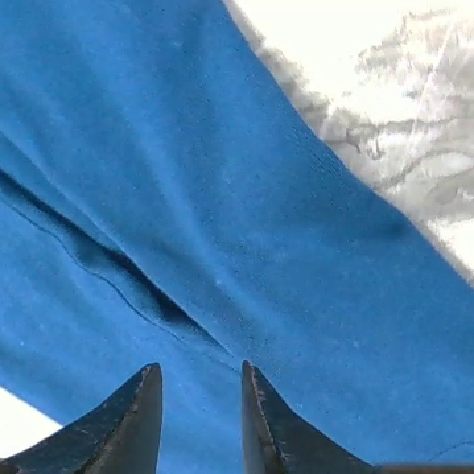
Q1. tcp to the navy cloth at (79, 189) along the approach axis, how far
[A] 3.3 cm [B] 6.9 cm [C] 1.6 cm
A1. B

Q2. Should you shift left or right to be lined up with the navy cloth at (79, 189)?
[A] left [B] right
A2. A

